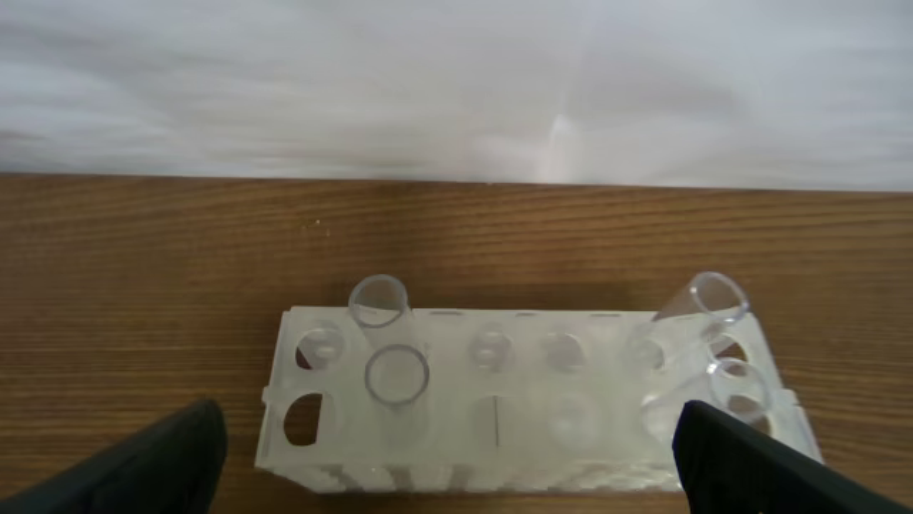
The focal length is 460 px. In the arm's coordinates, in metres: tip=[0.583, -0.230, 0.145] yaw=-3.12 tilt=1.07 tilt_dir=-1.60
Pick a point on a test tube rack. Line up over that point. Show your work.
Test tube rack: at (495, 444)
Going straight down, the gripper lands at: (438, 478)
Gap right in the image: about 0.019 m
Gap up in the image: about 0.011 m
Image right, in the arm's axes = (cos(yaw), sin(yaw)) = (cos(-3.12), sin(-3.12)) = (-1.000, -0.022)
Image up, in the arm's axes = (-sin(yaw), cos(yaw)) = (0.022, -1.000)
Move = gap right * image right + gap up * image up = 0.019 * (-1.000, -0.022) + 0.011 * (0.022, -1.000) = (-0.019, -0.011) m
Goal = tip + move = (0.583, -0.230) + (-0.019, -0.011) = (0.564, -0.241) m
Distance to move = sqrt((-0.019)^2 + (-0.011)^2) = 0.022 m
Lined up to begin with (within 0.02 m)? 0.022 >= 0.02, so no
